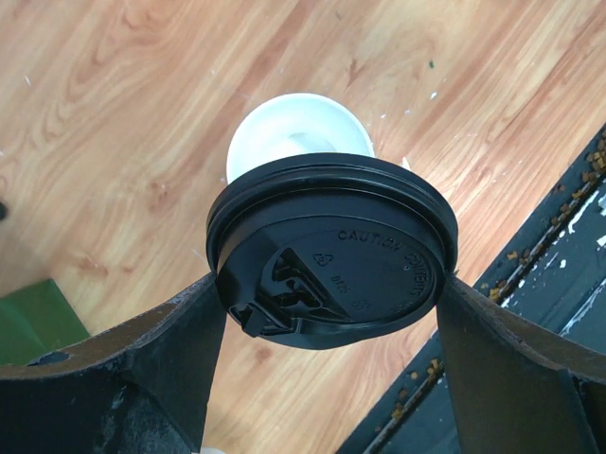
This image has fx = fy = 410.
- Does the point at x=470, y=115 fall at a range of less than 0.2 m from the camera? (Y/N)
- N
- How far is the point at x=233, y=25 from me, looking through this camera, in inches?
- around 13.4 in
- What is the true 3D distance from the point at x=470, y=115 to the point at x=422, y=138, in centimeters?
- around 4.6 cm
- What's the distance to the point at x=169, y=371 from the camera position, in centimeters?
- around 9.3 cm
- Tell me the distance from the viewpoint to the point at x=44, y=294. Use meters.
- around 0.356 m
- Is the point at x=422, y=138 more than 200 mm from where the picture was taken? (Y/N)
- Y
